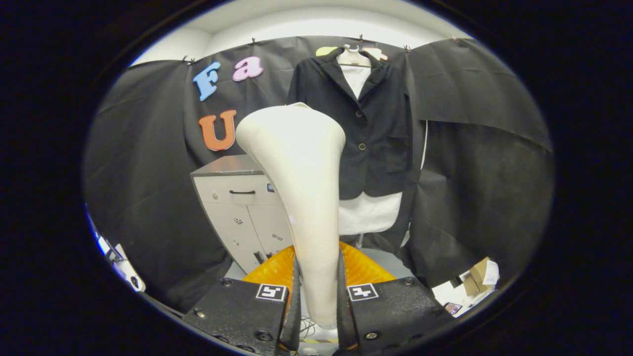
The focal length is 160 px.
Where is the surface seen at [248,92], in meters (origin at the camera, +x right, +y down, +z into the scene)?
(-0.455, -0.638, 0.779)

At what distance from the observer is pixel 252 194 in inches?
22.49

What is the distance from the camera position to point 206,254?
0.910 meters

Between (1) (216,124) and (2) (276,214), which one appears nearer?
(2) (276,214)

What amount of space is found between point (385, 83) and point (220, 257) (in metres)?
1.776

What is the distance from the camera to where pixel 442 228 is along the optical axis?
0.839 m

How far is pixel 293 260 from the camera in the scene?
0.348 ft

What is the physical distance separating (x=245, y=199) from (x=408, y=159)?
0.667 metres

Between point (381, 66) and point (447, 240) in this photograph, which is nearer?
point (381, 66)

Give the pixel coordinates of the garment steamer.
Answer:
[301,198]

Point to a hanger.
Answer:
[353,57]

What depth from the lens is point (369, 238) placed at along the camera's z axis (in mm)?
1340

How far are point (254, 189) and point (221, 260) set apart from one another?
1140 mm

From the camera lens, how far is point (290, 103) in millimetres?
510

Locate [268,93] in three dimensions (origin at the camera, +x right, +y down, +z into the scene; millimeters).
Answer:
(-326, -617, 804)

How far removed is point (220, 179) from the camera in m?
0.538

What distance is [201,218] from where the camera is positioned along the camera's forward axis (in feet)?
3.059

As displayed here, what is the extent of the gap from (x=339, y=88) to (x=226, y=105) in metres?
0.788

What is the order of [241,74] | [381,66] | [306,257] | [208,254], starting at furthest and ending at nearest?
[208,254] → [241,74] → [381,66] → [306,257]
